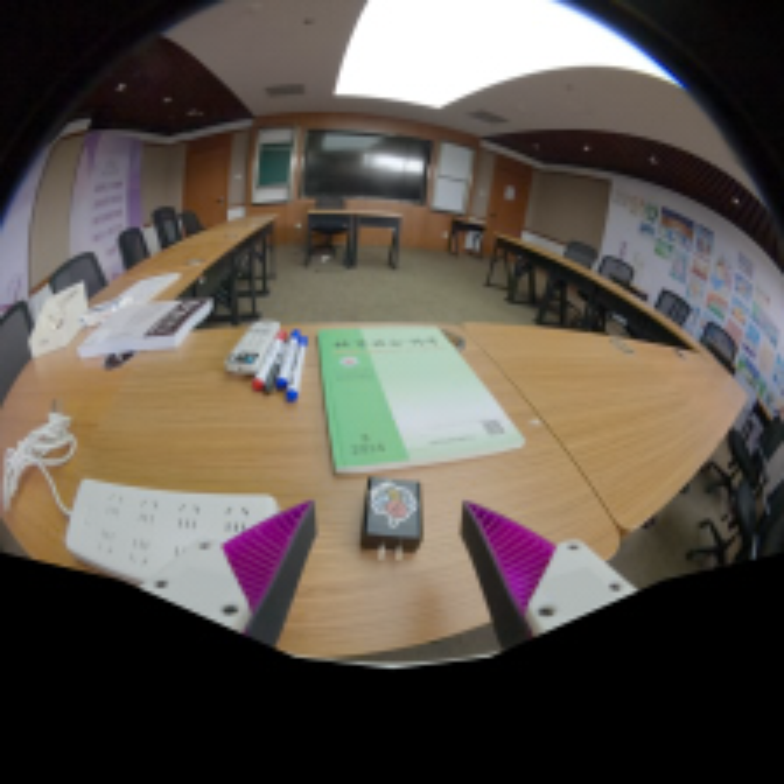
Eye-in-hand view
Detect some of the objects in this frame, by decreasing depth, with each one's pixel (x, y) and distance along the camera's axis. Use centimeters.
1. wooden door: [505, 215], 549.5 cm
2. whiteboard: [449, 194], 492.7 cm
3. whiteboard: [456, 162], 453.7 cm
4. black television screen: [369, 166], 428.1 cm
5. black office chair: [334, 229], 364.6 cm
6. wooden door: [208, 162], 340.5 cm
7. black office chair: [554, 295], 326.2 cm
8. black office chair: [610, 267], 268.6 cm
9. black office chair: [187, 218], 227.2 cm
10. black office chair: [166, 225], 173.5 cm
11. marker box: [393, 516], 21.0 cm
12. white power strip: [575, 582], 6.8 cm

